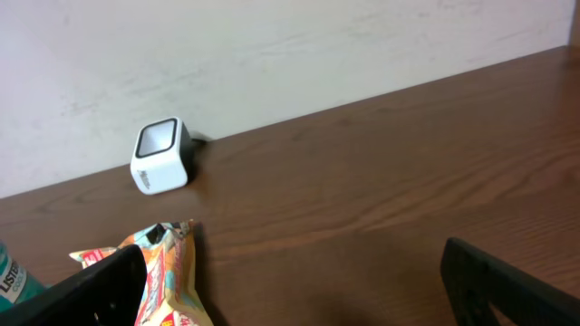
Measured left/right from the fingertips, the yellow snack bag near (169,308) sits 0.091 meters left.
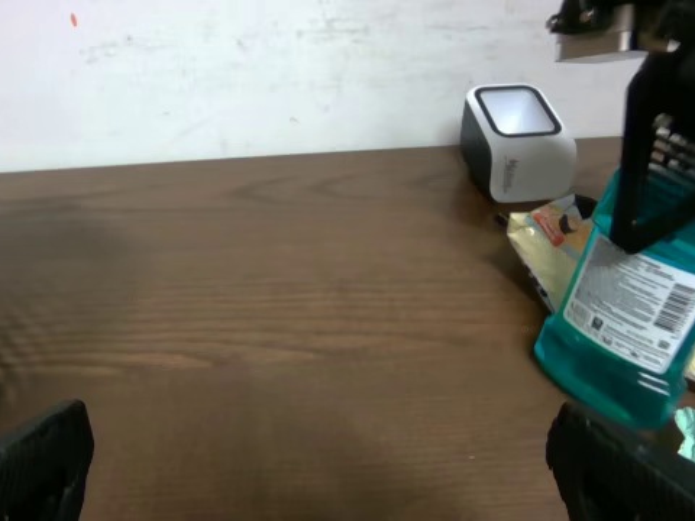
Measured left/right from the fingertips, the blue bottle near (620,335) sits 0.164 meters right.
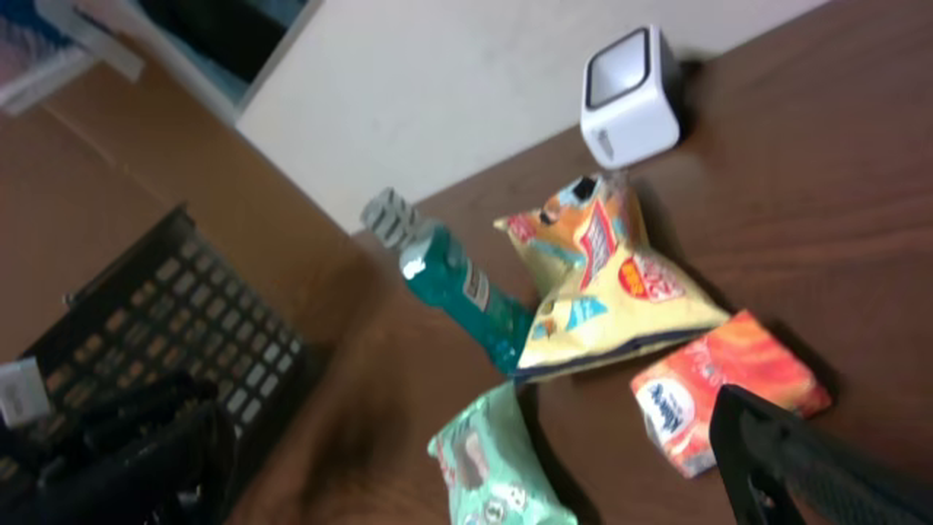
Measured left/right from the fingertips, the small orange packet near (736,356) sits 0.132 meters right.
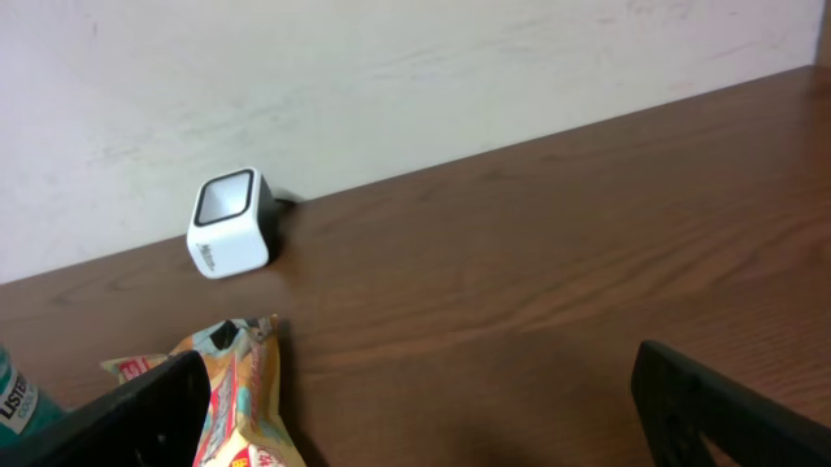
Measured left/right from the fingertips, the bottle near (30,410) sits 0.253 meters left.
